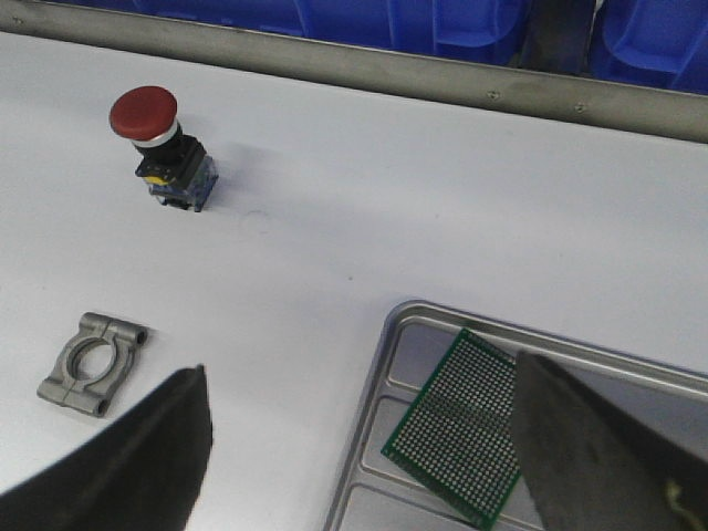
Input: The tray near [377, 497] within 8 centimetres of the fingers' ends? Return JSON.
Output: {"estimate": false}
